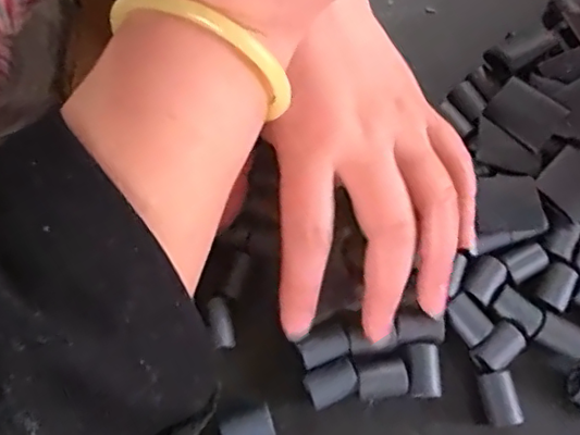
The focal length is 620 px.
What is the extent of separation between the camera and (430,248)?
0.829ft

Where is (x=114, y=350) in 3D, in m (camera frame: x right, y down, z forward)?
(-0.050, 0.036, 0.187)

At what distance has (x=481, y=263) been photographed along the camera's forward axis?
280 mm

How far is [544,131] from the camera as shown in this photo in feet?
0.963

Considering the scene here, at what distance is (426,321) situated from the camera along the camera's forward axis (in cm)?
26.7

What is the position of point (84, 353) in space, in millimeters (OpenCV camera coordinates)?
(-57, 35, 182)

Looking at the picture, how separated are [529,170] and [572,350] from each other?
79 millimetres

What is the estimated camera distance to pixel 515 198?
0.944 feet

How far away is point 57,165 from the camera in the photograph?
0.192 metres

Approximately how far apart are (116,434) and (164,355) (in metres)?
0.024

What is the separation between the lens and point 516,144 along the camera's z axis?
29.3 cm

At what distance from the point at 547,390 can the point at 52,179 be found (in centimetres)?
21.8

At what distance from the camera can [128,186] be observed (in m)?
0.192

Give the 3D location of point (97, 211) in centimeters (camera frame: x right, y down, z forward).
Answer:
(-5.8, -0.4, 19.0)

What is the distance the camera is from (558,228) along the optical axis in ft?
0.943
